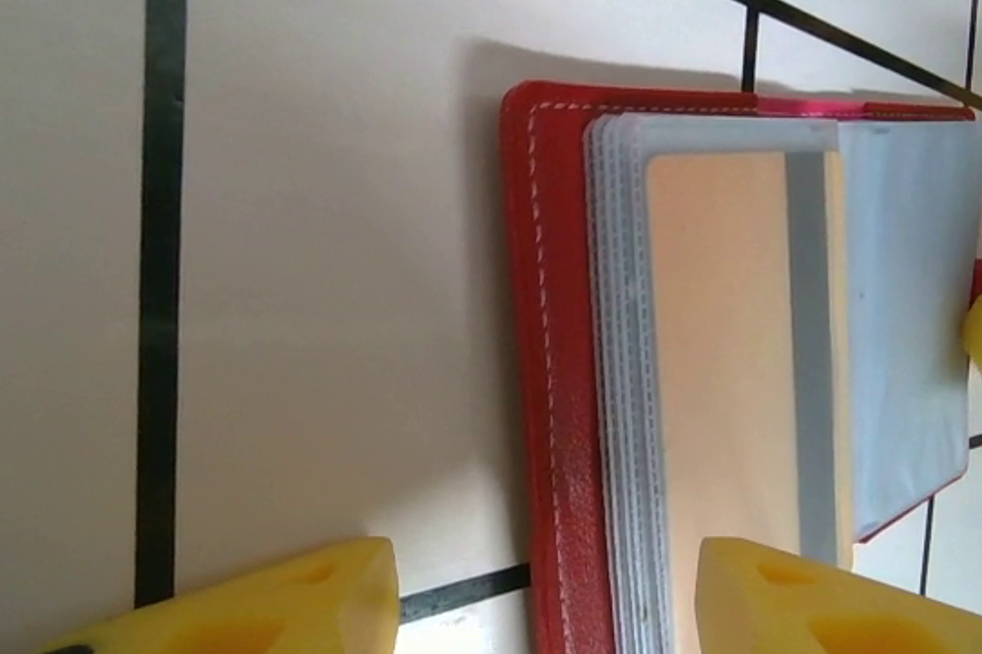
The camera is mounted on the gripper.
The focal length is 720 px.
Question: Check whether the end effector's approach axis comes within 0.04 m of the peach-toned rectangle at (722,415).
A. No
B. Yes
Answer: B

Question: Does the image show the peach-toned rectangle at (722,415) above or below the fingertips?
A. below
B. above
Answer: B

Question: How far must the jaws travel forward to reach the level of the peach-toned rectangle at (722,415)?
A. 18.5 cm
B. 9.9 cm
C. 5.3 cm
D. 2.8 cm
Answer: D

